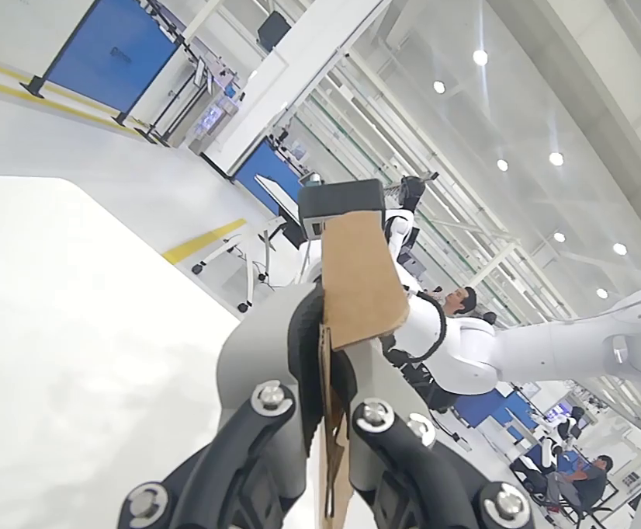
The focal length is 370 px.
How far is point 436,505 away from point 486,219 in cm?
663.8

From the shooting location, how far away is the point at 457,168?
595.8 cm

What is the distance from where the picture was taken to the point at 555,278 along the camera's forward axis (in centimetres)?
592.2

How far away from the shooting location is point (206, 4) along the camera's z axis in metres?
5.044

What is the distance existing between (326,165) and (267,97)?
1.771m

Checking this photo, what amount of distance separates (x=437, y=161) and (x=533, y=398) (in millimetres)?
3894

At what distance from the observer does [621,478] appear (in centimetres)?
456.3

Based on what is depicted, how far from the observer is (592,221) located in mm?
5376

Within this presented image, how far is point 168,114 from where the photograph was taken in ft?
15.163

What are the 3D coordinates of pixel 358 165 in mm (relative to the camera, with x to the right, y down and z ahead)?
(619, -1562, 6162)

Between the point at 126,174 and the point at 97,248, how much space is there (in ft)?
9.251

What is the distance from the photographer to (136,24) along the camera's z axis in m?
3.256

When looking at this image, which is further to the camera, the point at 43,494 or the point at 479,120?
the point at 479,120

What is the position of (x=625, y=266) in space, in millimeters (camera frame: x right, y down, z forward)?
(4675, 11, 5527)

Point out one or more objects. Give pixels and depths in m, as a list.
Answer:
- carton [358, 269]: 0.126 m

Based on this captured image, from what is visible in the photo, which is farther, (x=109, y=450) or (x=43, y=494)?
(x=109, y=450)

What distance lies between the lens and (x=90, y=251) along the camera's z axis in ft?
1.758

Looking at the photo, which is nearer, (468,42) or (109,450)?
(109,450)
